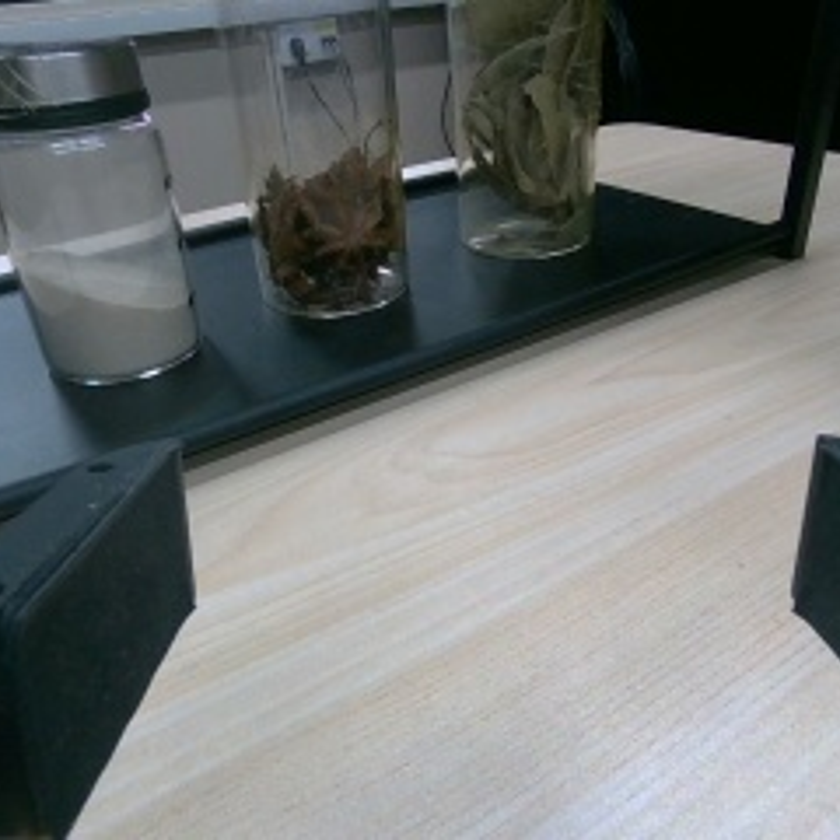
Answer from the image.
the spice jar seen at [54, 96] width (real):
5 centimetres
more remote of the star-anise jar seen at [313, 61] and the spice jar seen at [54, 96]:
the star-anise jar
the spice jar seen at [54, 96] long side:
11 centimetres
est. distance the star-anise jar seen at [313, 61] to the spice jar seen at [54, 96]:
9 centimetres
